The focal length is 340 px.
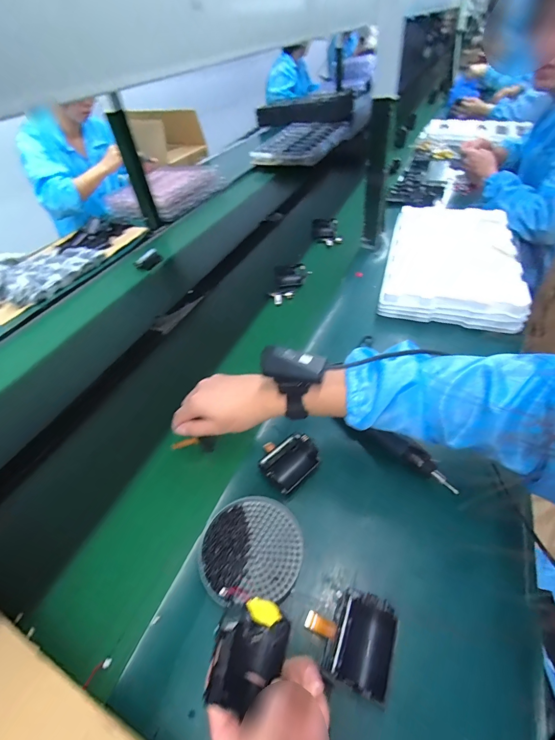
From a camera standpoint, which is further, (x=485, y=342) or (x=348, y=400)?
(x=485, y=342)

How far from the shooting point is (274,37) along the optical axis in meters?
0.319

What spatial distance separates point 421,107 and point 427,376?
2.261 m

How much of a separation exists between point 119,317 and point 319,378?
3.406ft

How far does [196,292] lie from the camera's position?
0.821 meters

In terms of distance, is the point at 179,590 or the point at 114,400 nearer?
the point at 179,590

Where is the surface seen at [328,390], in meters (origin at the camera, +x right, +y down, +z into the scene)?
(0.058, 0.024, 0.382)

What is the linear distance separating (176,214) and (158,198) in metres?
0.078

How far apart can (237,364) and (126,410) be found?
277 mm

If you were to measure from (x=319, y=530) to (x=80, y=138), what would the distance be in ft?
5.110

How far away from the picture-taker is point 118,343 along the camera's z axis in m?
1.195

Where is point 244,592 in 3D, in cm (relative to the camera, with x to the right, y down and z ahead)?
(-3.5, 23.6, 35.7)

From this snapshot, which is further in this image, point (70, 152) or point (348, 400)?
point (70, 152)

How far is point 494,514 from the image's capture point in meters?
0.392

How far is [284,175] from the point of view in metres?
1.424

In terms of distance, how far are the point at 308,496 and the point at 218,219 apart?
1283 millimetres

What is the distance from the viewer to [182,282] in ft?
4.398

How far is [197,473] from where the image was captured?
0.489 m

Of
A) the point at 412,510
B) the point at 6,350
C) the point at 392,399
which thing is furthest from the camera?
the point at 6,350

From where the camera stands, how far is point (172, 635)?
1.145 ft

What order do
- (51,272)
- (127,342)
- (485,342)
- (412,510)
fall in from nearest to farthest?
(412,510)
(485,342)
(51,272)
(127,342)

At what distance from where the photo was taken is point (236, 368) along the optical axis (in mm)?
807

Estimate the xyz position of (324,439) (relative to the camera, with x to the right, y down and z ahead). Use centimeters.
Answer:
(6.7, 9.9, 47.7)
